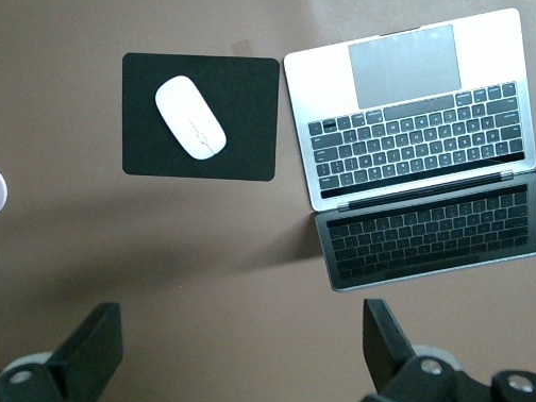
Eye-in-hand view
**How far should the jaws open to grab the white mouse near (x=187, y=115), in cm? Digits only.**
5.4

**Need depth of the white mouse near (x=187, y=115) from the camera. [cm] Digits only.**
52.5

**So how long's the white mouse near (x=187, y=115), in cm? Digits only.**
11.2

